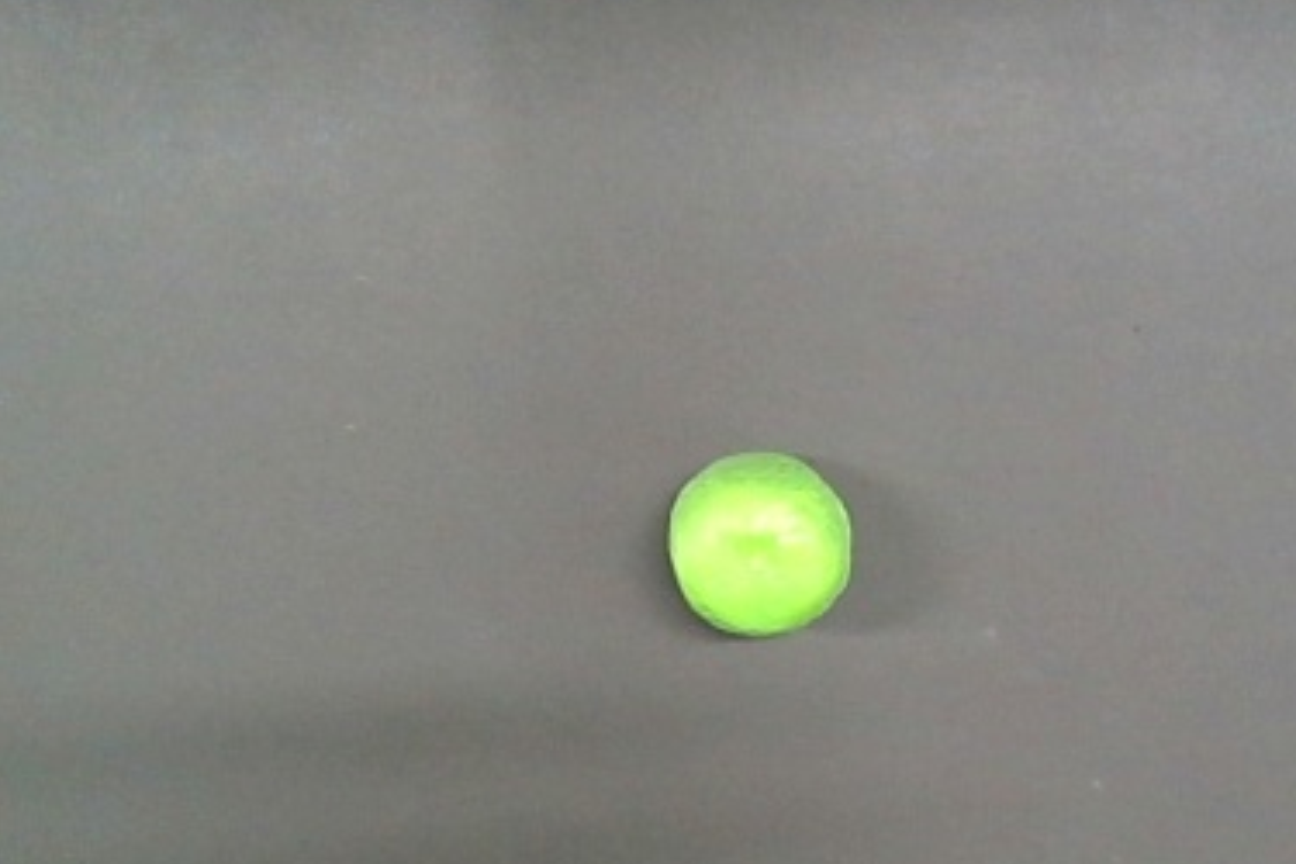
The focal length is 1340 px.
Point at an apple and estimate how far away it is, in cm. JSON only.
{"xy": [755, 547], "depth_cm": 52.4}
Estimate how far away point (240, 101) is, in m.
0.556
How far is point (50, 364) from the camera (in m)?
0.576
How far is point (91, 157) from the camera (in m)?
0.560
